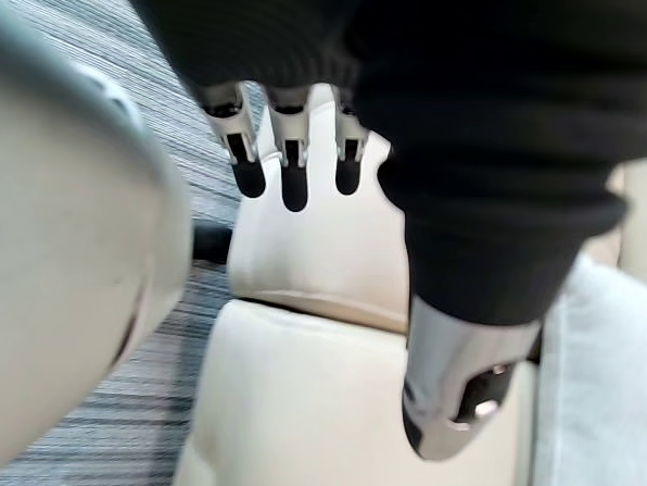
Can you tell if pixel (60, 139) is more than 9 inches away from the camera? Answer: nope
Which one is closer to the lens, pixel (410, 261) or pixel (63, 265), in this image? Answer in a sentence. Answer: Pixel (410, 261) sits closer.
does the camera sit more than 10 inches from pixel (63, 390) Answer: nope
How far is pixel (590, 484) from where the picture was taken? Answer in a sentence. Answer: The depth is 11.6 inches.
